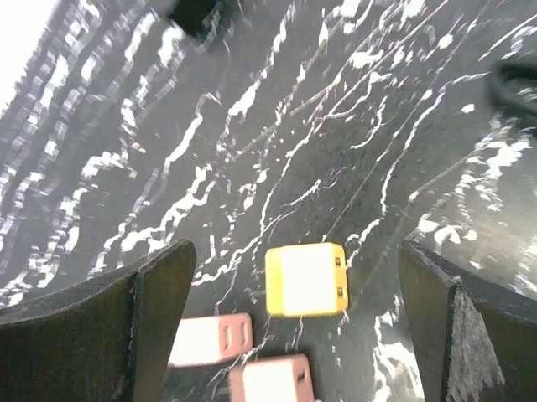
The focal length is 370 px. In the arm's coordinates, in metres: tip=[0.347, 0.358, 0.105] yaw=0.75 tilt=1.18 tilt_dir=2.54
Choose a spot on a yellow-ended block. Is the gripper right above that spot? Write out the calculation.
Yellow-ended block: at (305, 267)
Spot straight below the gripper: (365, 264)
Offset right in the image ≈ -0.027 m
Offset up in the image ≈ -0.003 m
Image right, in the arm's axes = (cos(yaw), sin(yaw)) = (cos(0.75), sin(0.75)) = (0.732, 0.682)
Image up, in the arm's axes = (-sin(yaw), cos(yaw)) = (-0.682, 0.732)
Move = offset right · image right + offset up · image up = -0.027 · (0.732, 0.682) + (-0.003) · (-0.682, 0.732) = (-0.018, -0.021) m
New position = tip + move = (0.347, 0.358) + (-0.018, -0.021) = (0.329, 0.337) m
Length of the move = √((-0.018)² + (-0.021)²) = 0.028 m
Lined up (within 0.02 m)? 0.028 ≥ 0.02, so no
